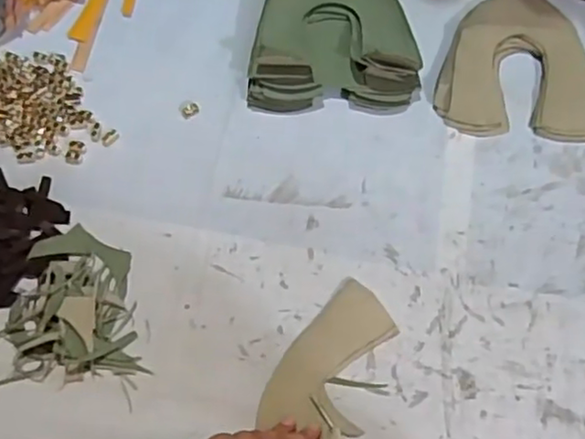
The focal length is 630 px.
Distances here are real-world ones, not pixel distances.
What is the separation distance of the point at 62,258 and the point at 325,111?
0.940 ft

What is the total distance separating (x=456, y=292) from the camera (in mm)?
580

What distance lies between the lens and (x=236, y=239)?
1.929ft

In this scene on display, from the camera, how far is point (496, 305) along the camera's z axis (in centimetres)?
57.5

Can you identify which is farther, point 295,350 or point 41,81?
point 41,81

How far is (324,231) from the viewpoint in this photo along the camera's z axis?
1.948ft

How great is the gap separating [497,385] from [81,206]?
16.10 inches

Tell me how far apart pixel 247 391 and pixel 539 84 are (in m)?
0.424

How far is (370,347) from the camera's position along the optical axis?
55.9cm

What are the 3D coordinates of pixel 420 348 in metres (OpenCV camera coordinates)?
(0.112, 0.113, 0.561)

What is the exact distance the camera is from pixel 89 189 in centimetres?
60.4

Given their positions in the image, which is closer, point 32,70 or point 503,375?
point 503,375

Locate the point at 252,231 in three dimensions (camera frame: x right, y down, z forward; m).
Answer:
(-0.037, 0.011, 0.590)

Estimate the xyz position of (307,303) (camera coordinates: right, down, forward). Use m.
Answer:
(0.014, 0.075, 0.574)

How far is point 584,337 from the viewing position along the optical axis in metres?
0.567

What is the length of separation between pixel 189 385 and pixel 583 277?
371 mm

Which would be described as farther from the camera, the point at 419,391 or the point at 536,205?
the point at 536,205

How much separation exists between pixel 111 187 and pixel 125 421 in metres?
0.212

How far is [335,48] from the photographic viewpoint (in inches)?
25.20

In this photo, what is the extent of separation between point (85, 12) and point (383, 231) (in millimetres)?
397

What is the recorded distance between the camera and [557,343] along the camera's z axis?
0.565 meters
